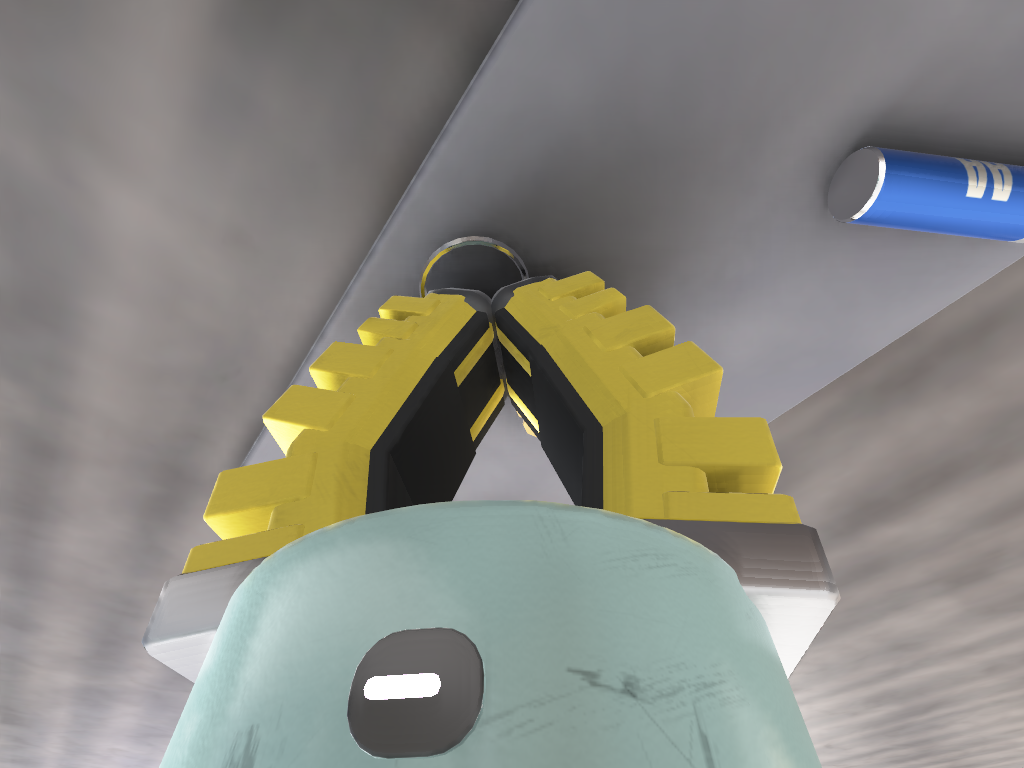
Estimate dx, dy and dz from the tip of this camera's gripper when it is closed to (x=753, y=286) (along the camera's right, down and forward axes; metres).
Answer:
(0.064, -0.019, 0.007)

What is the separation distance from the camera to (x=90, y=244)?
12.5 centimetres

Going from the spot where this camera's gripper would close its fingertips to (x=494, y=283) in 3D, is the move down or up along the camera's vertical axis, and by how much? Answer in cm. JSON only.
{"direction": "up", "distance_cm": 2.0}

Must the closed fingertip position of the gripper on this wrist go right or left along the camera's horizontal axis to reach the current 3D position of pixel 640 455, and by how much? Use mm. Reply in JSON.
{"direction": "right", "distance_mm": 21}

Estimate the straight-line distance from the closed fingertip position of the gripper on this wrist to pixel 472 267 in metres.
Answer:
0.024

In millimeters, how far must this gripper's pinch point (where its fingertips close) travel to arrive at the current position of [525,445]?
53

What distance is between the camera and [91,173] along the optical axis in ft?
0.374

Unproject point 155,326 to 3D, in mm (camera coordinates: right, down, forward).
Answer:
(-102, -16, 142)

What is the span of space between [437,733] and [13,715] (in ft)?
1.762

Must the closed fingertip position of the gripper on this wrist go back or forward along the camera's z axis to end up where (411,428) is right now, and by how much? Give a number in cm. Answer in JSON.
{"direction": "back", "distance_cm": 3.1}

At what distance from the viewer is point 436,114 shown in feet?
0.352

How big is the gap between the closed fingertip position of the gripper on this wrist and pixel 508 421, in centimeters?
4.2

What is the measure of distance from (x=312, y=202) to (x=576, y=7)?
2.81 inches

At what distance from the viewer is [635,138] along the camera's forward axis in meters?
0.102

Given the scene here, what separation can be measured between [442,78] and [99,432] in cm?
16.5

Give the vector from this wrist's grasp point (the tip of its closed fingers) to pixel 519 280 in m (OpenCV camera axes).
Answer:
(0.005, -0.020, 0.005)

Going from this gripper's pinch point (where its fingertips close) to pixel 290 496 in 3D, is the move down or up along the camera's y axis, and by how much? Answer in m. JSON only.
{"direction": "down", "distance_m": 0.022}

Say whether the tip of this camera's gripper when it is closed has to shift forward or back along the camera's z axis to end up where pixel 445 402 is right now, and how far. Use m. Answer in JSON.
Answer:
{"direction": "back", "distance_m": 0.020}

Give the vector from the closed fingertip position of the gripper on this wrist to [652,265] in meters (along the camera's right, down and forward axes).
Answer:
(0.037, -0.023, 0.003)

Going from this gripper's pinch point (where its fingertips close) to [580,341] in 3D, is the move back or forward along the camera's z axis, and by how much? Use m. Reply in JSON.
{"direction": "back", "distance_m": 0.026}
